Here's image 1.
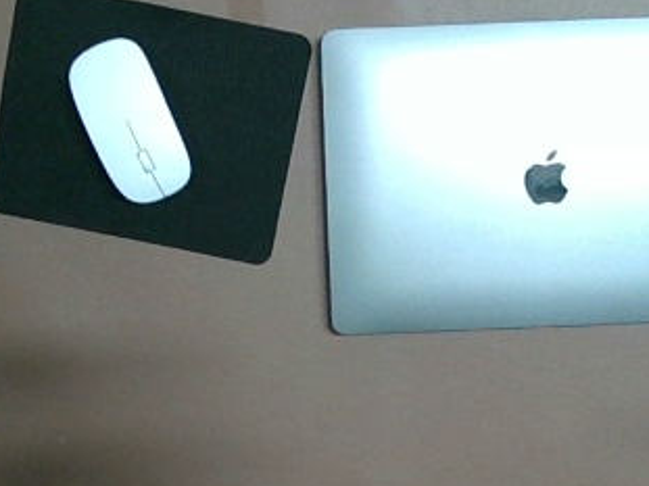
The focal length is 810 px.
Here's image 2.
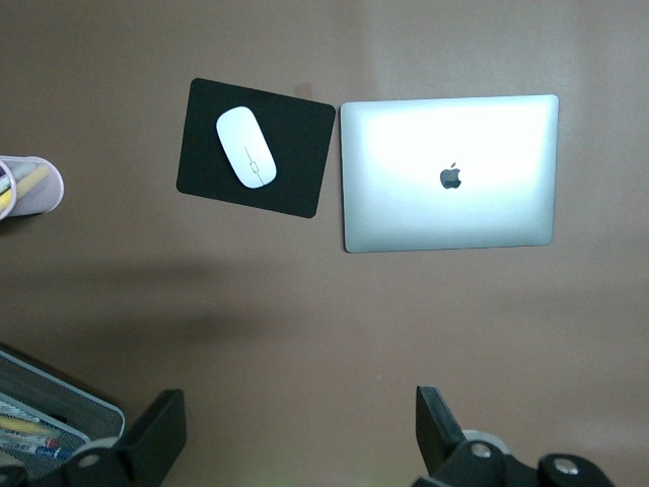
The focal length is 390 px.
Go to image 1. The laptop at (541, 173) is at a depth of 0.573 m.
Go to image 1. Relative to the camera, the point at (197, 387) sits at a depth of 0.581 m.
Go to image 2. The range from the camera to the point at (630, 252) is 0.576 m.
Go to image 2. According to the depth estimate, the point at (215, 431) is 0.629 m from the camera.
